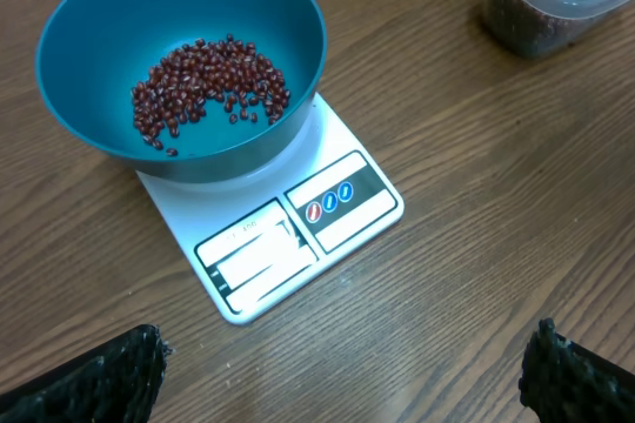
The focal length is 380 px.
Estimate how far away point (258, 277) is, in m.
0.259
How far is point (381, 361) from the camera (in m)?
0.258
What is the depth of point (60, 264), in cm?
27.2
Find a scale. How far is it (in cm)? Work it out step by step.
Pixel: (267, 227)
Edge pixels: (185, 253), (360, 143)
Apparent size = sqrt((360 - 185)**2 + (253 - 143)**2) = 207 px
Real size ~ 15.0 cm
Depth = focal length * real size / apparent size = 380 * 15.0 / 207 = 27.5 cm
